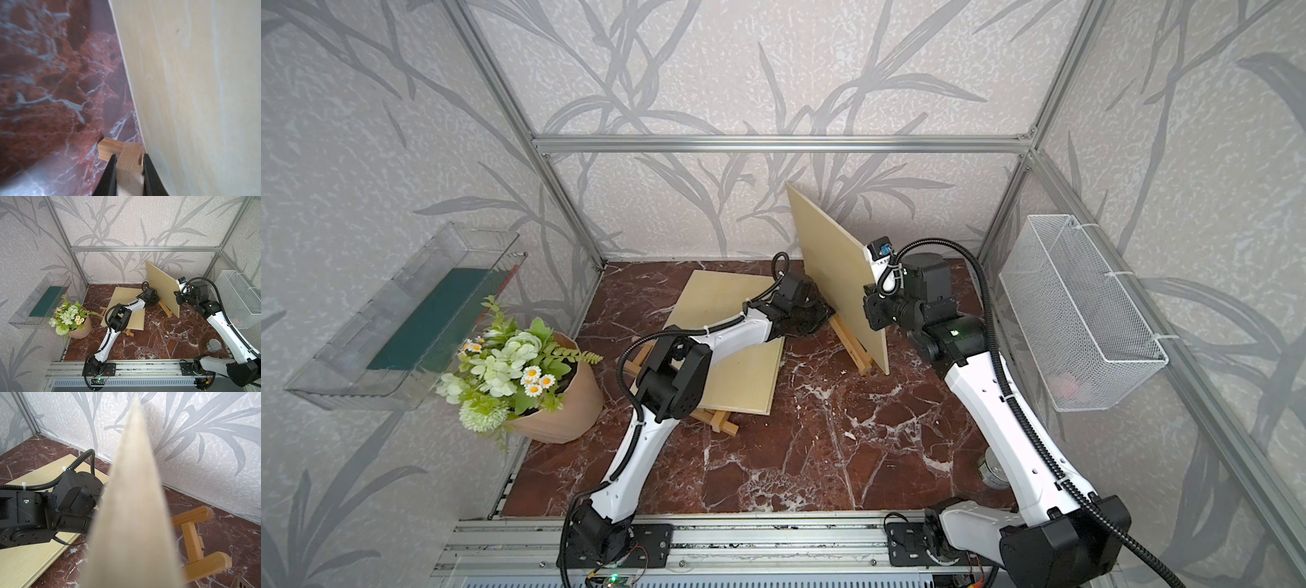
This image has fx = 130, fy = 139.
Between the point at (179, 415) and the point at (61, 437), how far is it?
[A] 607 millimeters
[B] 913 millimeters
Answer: A
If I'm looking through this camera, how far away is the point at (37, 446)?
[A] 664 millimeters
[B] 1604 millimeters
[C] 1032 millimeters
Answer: A
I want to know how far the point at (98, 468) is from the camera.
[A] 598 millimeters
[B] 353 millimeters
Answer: A
